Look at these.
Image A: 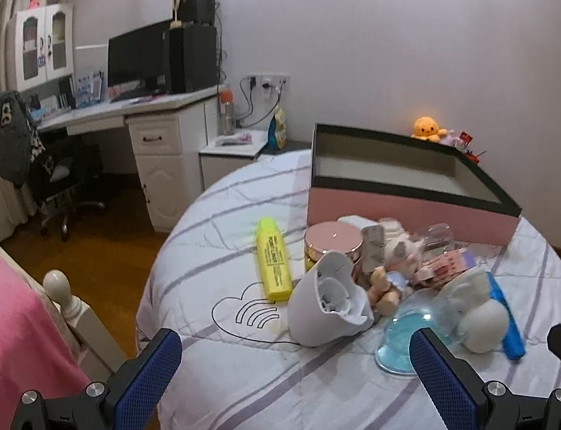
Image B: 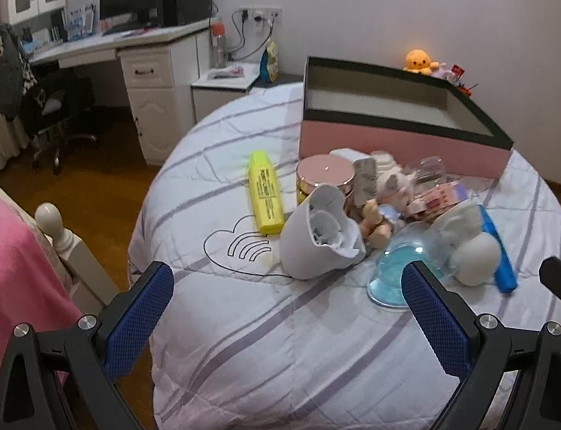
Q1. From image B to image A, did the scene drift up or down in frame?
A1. down

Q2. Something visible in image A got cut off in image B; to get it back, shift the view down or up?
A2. up

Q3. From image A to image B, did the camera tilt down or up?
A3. down

